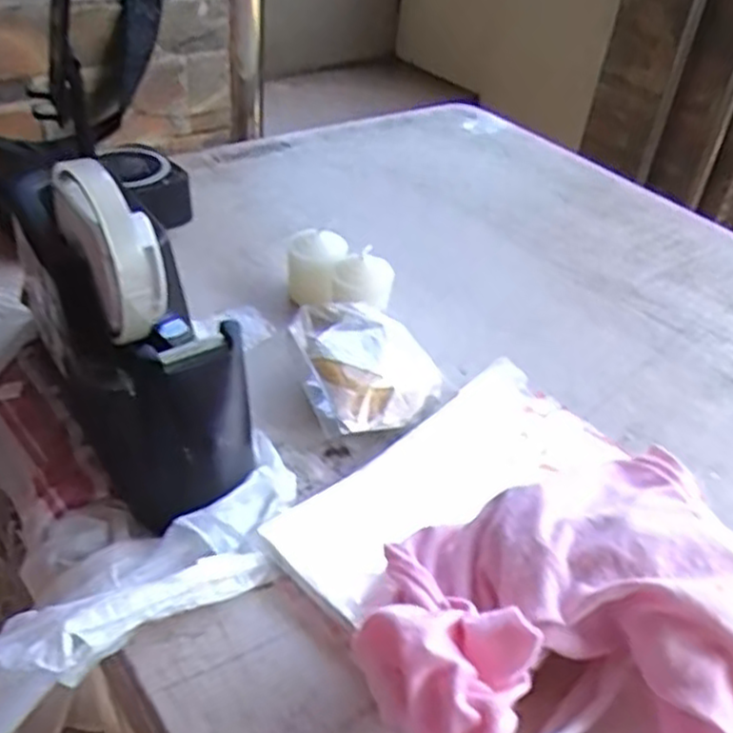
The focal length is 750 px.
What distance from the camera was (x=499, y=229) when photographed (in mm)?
609

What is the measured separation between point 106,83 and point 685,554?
1.795ft

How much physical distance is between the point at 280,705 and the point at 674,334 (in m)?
0.364

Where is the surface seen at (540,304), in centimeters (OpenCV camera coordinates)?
(12.2, -4.4, 52.8)

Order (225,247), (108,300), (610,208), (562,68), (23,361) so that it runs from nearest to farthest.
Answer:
(108,300)
(23,361)
(225,247)
(610,208)
(562,68)

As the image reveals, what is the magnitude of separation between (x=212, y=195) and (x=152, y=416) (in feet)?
1.107

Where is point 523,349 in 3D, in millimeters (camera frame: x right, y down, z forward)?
(102, -11, 487)

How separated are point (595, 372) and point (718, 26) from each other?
1.045 meters

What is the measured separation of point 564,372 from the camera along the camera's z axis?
0.474 metres

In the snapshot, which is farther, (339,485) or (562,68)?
(562,68)

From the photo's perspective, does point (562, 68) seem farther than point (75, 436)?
Yes

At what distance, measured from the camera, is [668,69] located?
1.339 m

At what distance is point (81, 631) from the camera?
0.920ft

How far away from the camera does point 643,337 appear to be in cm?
50.7

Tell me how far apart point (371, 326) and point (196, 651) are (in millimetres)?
197

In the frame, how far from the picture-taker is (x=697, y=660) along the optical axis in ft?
0.875

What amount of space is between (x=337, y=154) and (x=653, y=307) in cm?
31.2

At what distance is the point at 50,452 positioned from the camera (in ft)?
1.262

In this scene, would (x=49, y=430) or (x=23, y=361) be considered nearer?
(x=49, y=430)

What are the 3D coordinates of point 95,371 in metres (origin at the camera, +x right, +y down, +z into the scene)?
(-0.131, 0.003, 0.363)

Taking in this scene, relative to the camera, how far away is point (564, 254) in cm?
58.9

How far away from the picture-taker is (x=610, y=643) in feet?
0.958

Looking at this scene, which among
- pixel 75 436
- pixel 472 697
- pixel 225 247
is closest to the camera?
pixel 472 697
